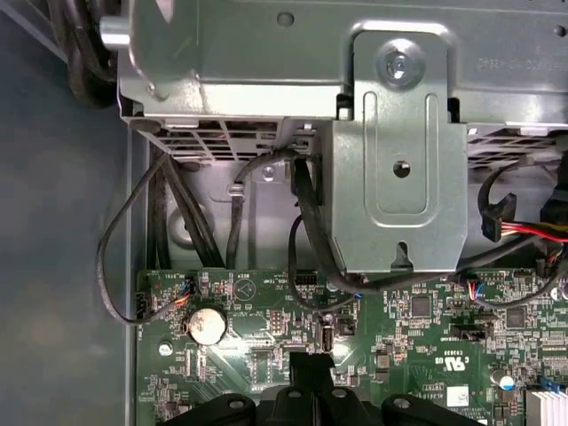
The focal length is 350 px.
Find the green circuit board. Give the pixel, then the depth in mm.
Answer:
[266, 338], 199 mm

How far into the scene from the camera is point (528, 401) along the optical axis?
0.203 meters

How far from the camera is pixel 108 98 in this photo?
0.480ft

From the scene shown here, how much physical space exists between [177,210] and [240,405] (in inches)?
5.55

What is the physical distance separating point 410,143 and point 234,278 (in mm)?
121

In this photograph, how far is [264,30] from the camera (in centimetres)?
11.9

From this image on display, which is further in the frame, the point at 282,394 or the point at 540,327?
the point at 540,327

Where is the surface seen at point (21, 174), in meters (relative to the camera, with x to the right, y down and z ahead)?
(-0.080, -0.013, 0.106)

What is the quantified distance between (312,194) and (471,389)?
0.165m

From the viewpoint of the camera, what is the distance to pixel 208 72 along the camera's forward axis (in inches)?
4.66

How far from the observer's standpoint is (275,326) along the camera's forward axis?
0.653 feet

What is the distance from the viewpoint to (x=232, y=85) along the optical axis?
0.120m

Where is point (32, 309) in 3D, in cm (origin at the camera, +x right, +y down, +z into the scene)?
(-8.1, 2.9, 11.2)

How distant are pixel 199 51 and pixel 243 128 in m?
0.031

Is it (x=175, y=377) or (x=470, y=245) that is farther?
(x=470, y=245)

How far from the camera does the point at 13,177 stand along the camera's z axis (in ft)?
0.337

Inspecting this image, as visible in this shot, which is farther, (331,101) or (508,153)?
(508,153)

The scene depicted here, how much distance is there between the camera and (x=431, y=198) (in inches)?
4.77
